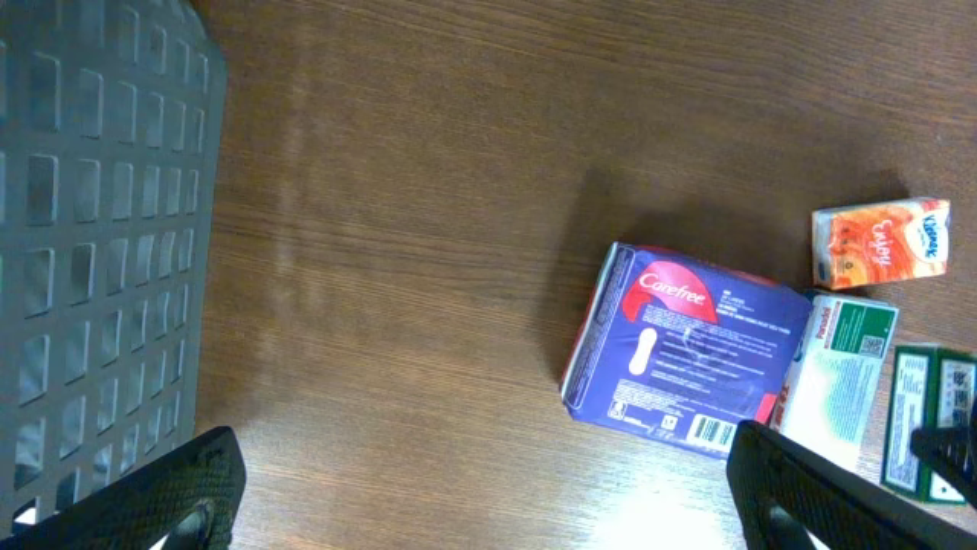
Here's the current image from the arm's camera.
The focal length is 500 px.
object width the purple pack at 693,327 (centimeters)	12.7
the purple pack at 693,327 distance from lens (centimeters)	30.3
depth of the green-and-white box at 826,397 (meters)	0.344
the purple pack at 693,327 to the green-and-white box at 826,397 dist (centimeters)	13.1
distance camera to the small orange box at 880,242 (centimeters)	32.4
